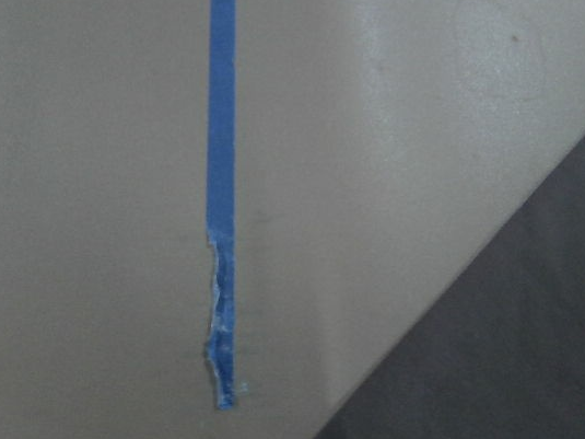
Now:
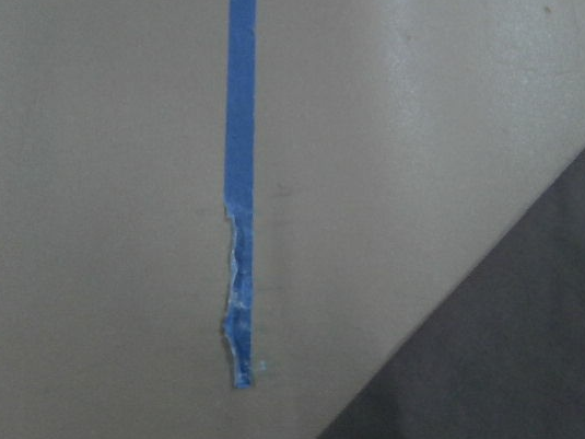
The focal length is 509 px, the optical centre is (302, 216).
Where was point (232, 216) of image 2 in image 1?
[214, 242]
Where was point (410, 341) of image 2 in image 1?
[386, 360]
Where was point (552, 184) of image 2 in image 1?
[521, 207]
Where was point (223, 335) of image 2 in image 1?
[206, 358]
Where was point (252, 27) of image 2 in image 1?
[232, 60]
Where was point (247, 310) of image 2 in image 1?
[229, 333]
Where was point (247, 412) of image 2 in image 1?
[229, 432]
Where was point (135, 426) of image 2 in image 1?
out of view
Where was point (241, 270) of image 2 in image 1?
[223, 295]
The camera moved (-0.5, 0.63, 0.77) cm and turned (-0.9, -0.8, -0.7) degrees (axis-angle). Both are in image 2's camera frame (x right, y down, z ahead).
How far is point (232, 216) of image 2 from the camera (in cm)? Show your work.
In image 1: (214, 242)
Lens distortion: small
Without the rotation = (214, 242) rotated by (0.9, 0.8, 0.7) degrees = (221, 233)
Shift in y = 233 - 216 = 17 px
Pixels from centre = 233 - 216 = 17 px
Depth = (focal length * move down - pixels from centre * move ahead) / shift = (509 * 0.63 - 17 * 0.77) / 17 = (320.67 - 13.09) / 17 = 307.58 / 17 = 18.1 cm
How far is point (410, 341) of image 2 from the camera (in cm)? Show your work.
In image 1: (386, 360)
Lens distortion: small
Without the rotation = (386, 360) rotated by (0.9, 0.8, 0.7) degrees = (391, 353)
Shift in x = 391 - 410 = -19 px
Pixels from centre = 391 - 302 = 89 px
Depth = (focal length * move right - pixels from centre * move ahead) / shift = (509 * (-0.5) - 89 * 0.77) / (-19) = (-254.5 - 68.53) / (-19) = -323.03 / (-19) = 17.0 cm
